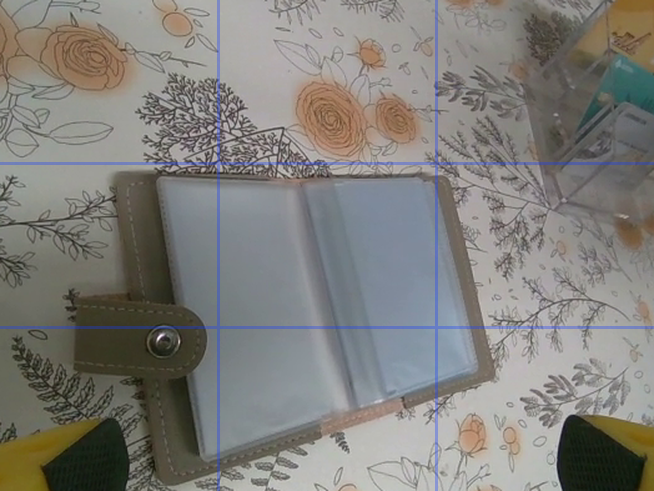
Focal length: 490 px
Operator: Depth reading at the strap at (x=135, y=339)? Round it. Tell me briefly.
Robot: 0.14 metres from the camera.
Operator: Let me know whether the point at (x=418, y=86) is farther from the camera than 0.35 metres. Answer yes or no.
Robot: No.
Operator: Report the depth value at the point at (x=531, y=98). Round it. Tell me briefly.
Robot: About 0.34 metres from the camera.
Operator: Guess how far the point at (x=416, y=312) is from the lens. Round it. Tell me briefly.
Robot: I'd estimate 0.21 metres.
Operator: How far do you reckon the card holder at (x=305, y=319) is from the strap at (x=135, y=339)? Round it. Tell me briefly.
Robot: Estimated: 0.07 metres.
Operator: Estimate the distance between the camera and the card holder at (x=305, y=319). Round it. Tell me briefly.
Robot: Looks like 0.18 metres.
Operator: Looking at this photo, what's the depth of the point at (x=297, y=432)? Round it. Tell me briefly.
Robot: Roughly 0.17 metres.
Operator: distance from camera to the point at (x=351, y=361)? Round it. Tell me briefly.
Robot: Around 0.19 metres.
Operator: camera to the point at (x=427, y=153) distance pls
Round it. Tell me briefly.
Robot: About 0.26 metres from the camera.
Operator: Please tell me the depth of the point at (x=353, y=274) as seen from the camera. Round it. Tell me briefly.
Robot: Its depth is about 0.20 metres.
